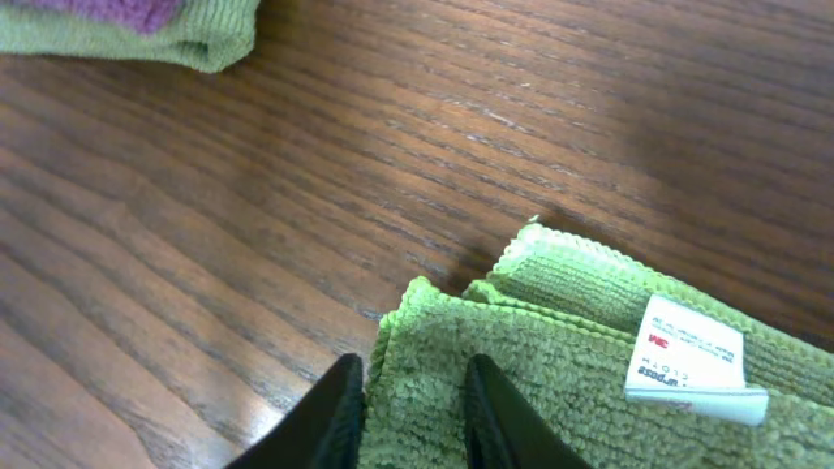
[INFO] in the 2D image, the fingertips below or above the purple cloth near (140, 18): below
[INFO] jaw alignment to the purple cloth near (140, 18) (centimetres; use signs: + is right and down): [-7, -8]
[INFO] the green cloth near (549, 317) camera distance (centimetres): 10
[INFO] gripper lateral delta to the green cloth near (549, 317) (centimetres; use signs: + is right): 3
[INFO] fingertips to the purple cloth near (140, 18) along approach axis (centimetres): 4
